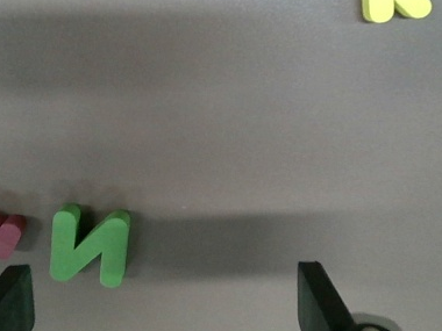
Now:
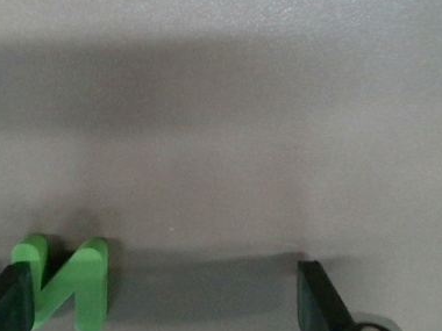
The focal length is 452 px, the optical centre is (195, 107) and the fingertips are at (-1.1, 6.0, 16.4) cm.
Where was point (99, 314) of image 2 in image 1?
[121, 270]
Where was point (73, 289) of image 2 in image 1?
[100, 250]
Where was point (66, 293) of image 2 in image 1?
[94, 253]
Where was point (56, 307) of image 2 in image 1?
[85, 264]
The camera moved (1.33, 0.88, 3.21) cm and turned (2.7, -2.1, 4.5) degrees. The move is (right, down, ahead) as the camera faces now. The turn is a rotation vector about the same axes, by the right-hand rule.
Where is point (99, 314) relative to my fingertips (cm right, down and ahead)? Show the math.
In image 1: (121, 270)
Lens distortion: small
Corrected for the turn = (121, 270) rotated by (-2.7, 2.1, -4.5) degrees = (151, 298)
Disparity in x = 151 - 99 = 52 px
Pixels from centre = 151 - 195 = -44 px
Depth = (focal length * move right - pixels from centre * move ahead) / disparity = (452 * 1.33 - (-44) * 3.21) / 52 = (601.16 - (-141.24)) / 52 = 742.4 / 52 = 14.3 cm
Right of the camera = (x - centre x) * depth / focal length = (99 - 195) * 14.3 / 452 = -3.0 cm
Down from the camera = (y - centre y) * depth / focal length = (314 - 107) * 14.3 / 452 = 6.5 cm
Offset = (right, down, depth) - fingertips = (-3.0, 6.5, 14.3) - (-1.1, 6.0, 16.4) = (-1.9, 0.5, -2.1) cm
Would closing now pinch that exact spot? maybe
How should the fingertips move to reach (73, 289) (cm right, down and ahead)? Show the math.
In image 1: (100, 250)
Lens distortion: small
Corrected for the turn = (100, 250) rotated by (-2.7, 2.1, -4.5) degrees = (128, 279)
Disparity in x = 128 - 73 = 55 px
Pixels from centre = 128 - 195 = -67 px
Depth = (focal length * move right - pixels from centre * move ahead) / disparity = (452 * 1.33 - (-67) * 3.21) / 55 = (601.16 - (-215.07)) / 55 = 816.23 / 55 = 14.8 cm
Right of the camera = (x - centre x) * depth / focal length = (73 - 195) * 14.8 / 452 = -4.0 cm
Down from the camera = (y - centre y) * depth / focal length = (289 - 107) * 14.8 / 452 = 6.0 cm
Offset = (right, down, depth) - fingertips = (-4.0, 6.0, 14.8) - (-1.1, 6.0, 16.4) = (-2.9, 0.0, -1.6) cm
Would closing now pinch that exact spot? maybe
